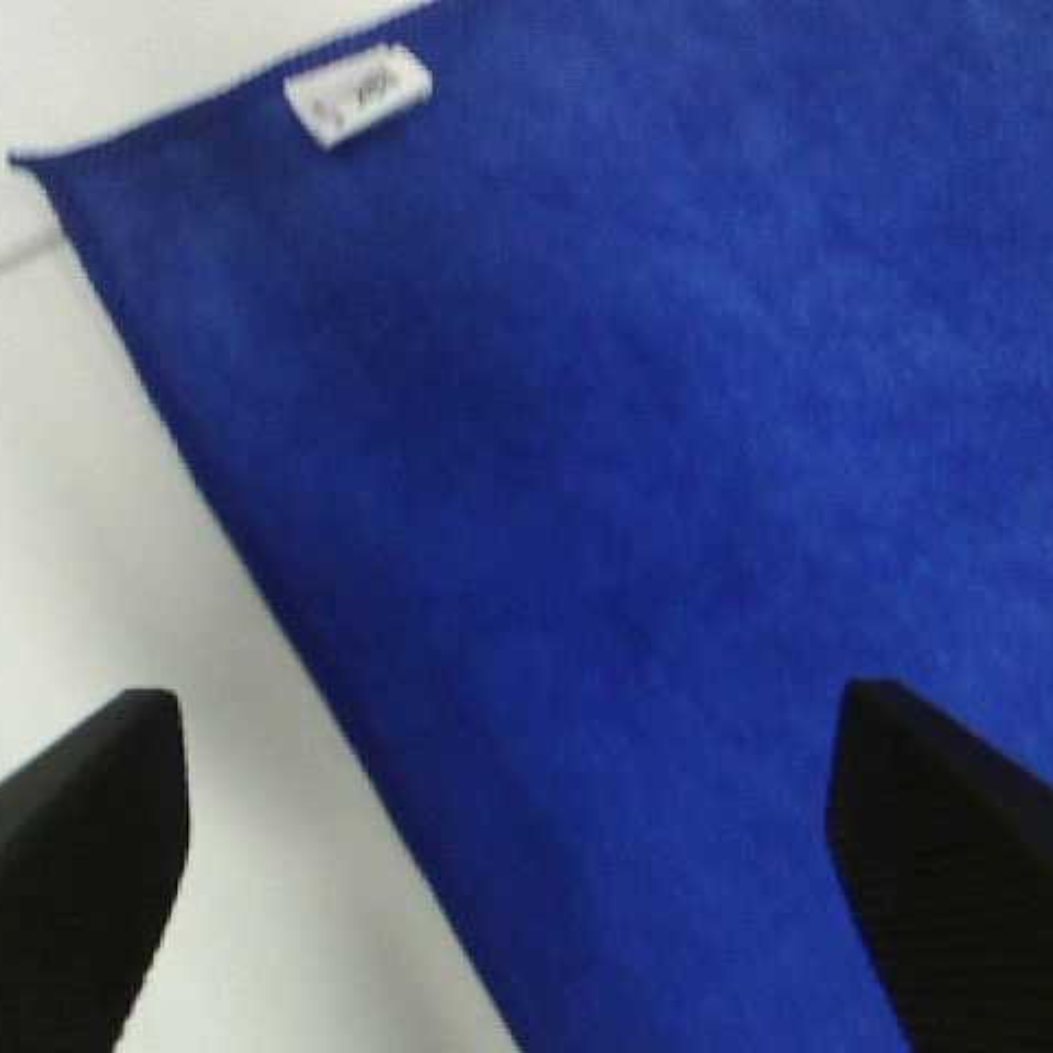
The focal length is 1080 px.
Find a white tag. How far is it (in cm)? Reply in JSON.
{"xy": [363, 88], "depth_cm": 24.7}
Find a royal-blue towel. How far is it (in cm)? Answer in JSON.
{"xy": [733, 360], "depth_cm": 24.5}
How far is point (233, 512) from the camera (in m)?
0.234
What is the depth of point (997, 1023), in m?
0.087
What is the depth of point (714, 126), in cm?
25.2
